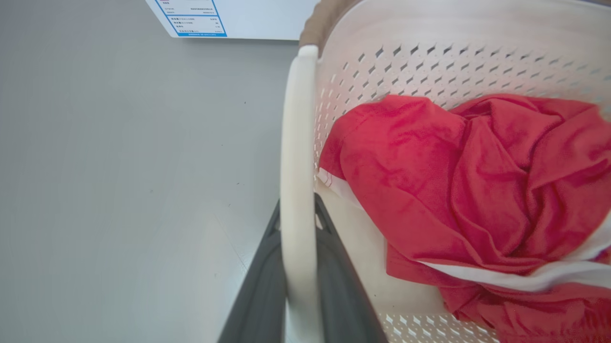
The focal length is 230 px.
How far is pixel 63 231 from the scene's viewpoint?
23.4 centimetres

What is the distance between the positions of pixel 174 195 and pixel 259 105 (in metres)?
0.133

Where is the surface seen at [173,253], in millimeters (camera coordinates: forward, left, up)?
(234, 130, -89)

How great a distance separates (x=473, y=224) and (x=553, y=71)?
128 mm

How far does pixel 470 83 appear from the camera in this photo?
18.3cm

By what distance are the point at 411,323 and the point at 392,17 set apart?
0.722 ft

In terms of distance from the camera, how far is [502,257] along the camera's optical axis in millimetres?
157

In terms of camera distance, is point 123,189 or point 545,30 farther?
point 123,189

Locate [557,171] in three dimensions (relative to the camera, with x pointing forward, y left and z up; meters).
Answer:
(0.150, -0.174, -0.004)

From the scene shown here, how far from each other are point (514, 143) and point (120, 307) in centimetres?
37.8

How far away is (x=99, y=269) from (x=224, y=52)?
10.59 inches

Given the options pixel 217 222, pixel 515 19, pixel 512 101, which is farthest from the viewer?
pixel 217 222

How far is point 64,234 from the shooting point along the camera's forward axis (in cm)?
23.4

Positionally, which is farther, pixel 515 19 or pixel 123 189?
pixel 123 189

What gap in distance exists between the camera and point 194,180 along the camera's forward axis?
24.8 cm

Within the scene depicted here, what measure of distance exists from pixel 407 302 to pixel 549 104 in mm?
201

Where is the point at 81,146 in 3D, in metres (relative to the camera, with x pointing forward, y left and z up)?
(0.257, 0.250, 0.022)

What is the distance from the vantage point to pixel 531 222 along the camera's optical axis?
159 mm

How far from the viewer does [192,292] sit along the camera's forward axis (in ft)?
0.742

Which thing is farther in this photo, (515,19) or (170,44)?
(170,44)

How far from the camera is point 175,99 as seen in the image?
0.876ft

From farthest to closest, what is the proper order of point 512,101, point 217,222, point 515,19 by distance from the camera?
point 217,222 → point 512,101 → point 515,19

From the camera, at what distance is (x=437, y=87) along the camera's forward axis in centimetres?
19.1
